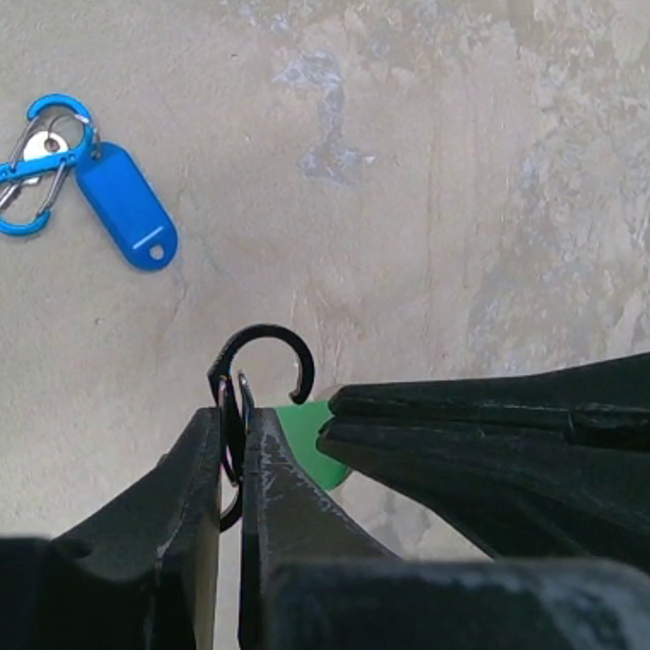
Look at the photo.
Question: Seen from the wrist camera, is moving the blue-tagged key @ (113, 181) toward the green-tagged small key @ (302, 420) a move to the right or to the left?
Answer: right

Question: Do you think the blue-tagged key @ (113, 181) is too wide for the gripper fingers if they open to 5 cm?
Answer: no

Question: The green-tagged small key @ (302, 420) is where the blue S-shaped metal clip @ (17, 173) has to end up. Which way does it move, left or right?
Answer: right

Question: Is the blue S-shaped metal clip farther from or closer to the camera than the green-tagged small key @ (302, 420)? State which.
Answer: farther

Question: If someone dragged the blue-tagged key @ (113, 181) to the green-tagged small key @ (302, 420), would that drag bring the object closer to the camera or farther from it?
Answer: closer

